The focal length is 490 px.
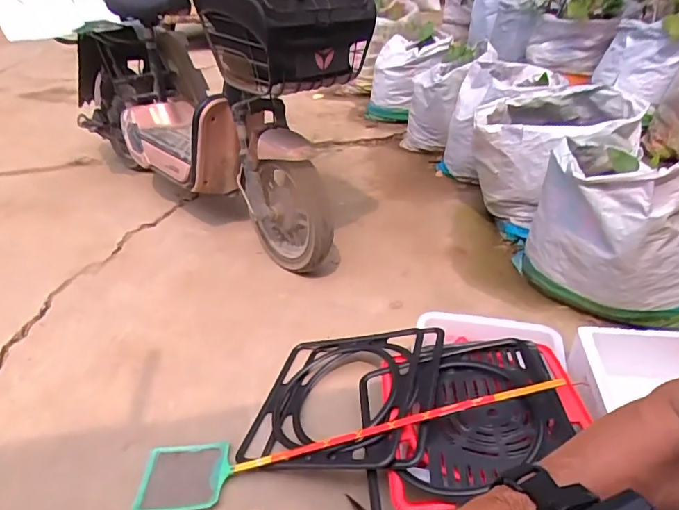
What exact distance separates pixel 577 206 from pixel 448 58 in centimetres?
141.9

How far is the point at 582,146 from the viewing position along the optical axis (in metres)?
1.263

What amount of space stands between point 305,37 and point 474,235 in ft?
2.794

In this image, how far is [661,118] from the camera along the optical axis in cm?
192.9

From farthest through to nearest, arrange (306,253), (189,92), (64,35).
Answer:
1. (189,92)
2. (64,35)
3. (306,253)

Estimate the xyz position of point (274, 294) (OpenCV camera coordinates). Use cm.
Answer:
(-19.3, 11.9, 145.0)

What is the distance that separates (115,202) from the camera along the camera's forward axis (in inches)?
76.49

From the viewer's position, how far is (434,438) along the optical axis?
83.3cm

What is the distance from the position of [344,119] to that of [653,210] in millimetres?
2034

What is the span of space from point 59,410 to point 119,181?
133.7cm

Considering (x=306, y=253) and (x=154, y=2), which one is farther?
(x=154, y=2)

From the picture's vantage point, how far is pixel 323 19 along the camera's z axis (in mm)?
1228

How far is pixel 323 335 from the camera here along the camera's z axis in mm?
1268

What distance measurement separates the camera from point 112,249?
1.678 m

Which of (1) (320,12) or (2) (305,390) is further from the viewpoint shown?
(1) (320,12)

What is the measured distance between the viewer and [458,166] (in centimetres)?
203.5

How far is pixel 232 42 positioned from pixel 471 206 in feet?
3.499

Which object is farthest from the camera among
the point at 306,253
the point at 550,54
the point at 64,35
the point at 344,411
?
the point at 550,54

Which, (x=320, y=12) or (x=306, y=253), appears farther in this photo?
(x=306, y=253)

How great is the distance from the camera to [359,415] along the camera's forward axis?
38.97 inches

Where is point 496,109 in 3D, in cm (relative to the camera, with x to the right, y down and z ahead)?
(52.2, -48.3, 162.2)

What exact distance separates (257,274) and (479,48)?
5.107ft

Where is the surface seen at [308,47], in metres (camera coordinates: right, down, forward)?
(-0.075, -0.506, 1.192)
